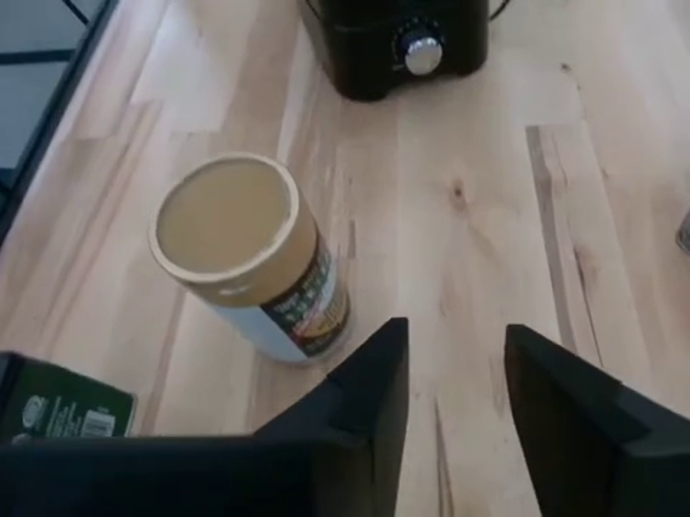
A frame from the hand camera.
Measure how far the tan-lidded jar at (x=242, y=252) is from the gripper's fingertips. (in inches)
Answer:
Around 4.0 in to the tan-lidded jar at (x=242, y=252).
